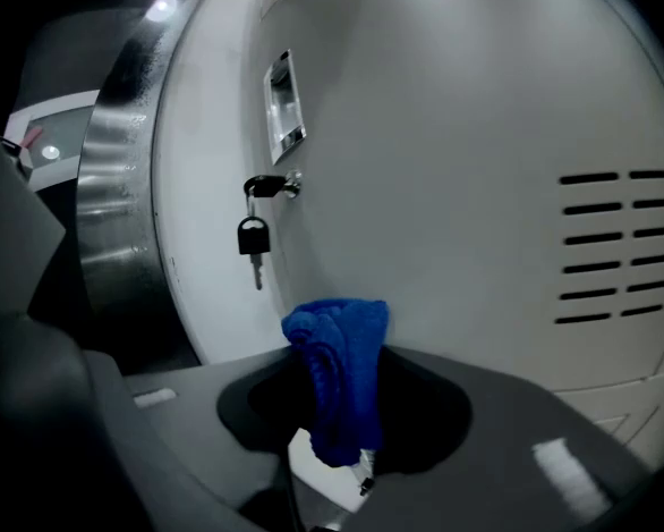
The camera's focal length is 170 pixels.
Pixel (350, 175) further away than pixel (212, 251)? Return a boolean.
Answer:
false
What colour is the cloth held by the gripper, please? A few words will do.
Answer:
Bright blue
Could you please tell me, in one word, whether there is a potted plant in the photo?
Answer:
No
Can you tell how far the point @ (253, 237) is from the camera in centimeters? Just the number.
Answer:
11.0
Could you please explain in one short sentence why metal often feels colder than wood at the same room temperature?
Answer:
Metal conducts heat away from your skin faster than wood does.
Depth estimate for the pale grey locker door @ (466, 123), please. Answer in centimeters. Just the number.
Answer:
4.3
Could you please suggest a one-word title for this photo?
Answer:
Locker
